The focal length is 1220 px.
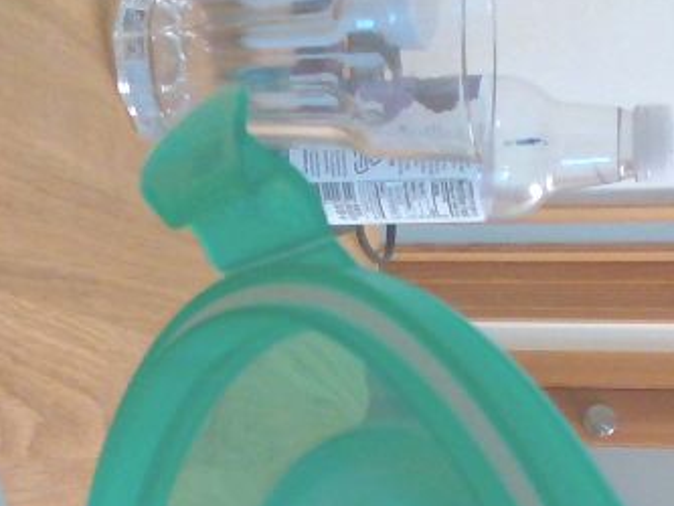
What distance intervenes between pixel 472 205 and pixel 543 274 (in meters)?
1.84

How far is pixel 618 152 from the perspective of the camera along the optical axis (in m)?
0.56

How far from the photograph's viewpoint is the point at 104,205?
45.6 centimetres

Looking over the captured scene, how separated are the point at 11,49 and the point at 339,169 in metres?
0.20

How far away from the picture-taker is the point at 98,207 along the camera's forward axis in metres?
0.45

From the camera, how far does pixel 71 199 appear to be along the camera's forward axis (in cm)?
43.2

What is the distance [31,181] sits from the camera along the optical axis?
1.334 feet

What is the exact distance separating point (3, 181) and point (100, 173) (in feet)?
0.22

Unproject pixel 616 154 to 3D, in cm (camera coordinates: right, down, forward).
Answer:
(12.7, -4.4, 56.0)

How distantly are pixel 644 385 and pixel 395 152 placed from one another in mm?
2385

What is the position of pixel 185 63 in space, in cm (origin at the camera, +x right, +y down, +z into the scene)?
(-5.6, -7.0, 46.2)

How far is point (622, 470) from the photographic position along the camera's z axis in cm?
270.3

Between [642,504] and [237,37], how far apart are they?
7.970 ft

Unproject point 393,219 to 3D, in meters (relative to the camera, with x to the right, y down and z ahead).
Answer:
(0.027, -0.016, 0.589)

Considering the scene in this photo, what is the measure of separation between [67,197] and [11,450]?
0.305 feet

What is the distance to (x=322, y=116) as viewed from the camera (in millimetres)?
455

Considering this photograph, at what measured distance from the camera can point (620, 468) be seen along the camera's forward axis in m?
2.70

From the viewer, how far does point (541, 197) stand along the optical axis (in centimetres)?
57.3
